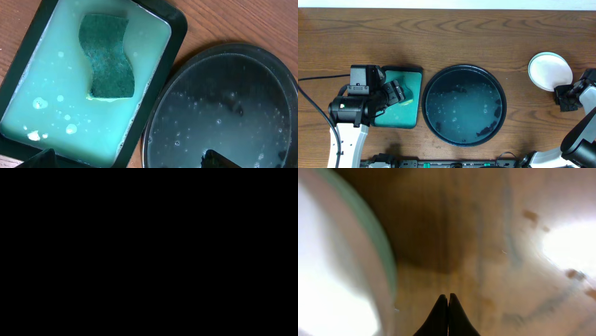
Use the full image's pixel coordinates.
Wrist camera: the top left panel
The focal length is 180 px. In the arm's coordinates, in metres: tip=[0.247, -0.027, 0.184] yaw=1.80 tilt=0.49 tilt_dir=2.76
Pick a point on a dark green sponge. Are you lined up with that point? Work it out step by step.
Dark green sponge: pixel (107, 55)
Going straight down, the gripper lands at: (92, 108)
Error right in the picture ≈ 0.017 m
Error up in the picture ≈ 0.075 m
Picture right, in the arm's axes = (cos(yaw), sin(yaw)) = (cos(1.80), sin(1.80)) = (-0.227, 0.974)
Picture up, in the arm's axes = (-sin(yaw), cos(yaw)) = (-0.974, -0.227)
Move = error right × picture right + error up × picture up = 0.017 × (-0.227, 0.974) + 0.075 × (-0.974, -0.227) = (-0.077, 0.000) m
New position = tip + move = (0.247, -0.027) + (-0.077, 0.000) = (0.170, -0.027) m
Distance to move = √((-0.077)² + 0.000²) = 0.077 m
Lined up (within 0.02 m)? 0.077 ≥ 0.02, so no
